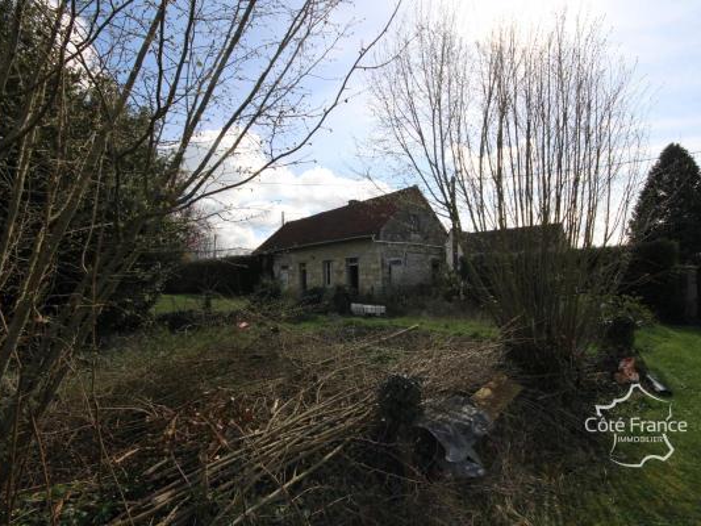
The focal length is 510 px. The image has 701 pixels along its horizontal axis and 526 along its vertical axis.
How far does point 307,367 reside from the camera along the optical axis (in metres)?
4.51

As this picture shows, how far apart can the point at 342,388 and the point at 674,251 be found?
13.6 m

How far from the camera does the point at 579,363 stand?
5.96 meters

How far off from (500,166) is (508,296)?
1536mm

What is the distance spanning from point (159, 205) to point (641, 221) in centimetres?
559

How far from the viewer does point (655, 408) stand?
589 cm

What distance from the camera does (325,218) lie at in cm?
2670

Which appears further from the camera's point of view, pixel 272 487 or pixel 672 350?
pixel 672 350

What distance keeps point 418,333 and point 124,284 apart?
16.6 ft

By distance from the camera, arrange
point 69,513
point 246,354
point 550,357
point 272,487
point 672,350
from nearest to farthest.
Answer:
point 69,513 → point 272,487 → point 246,354 → point 550,357 → point 672,350

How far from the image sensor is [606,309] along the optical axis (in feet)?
24.2

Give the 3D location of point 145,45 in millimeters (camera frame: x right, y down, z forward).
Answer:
(-989, -1049, 2490)

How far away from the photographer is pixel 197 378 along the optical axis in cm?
423

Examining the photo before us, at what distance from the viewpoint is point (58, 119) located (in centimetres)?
249

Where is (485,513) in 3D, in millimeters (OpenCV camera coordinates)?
(890, 1645, 3347)

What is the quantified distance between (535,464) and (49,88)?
174 inches

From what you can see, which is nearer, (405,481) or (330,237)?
(405,481)

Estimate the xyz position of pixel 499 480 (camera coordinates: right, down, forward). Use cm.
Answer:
(107, 156, 366)

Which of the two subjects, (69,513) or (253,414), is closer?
(69,513)

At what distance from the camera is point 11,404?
2428 mm

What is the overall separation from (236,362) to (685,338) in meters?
10.8

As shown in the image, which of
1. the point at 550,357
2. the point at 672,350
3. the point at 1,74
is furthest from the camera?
the point at 672,350

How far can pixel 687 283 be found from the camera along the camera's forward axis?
1473cm
